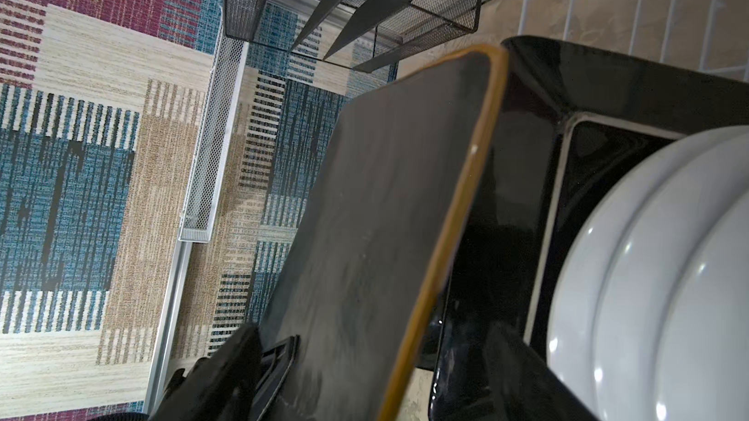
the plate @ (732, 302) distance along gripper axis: 13 mm
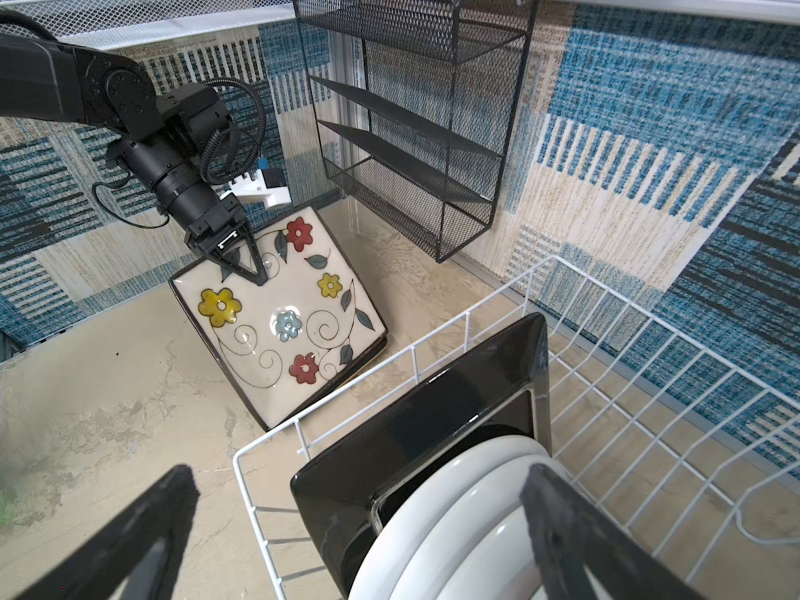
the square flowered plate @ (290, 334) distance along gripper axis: 325 mm
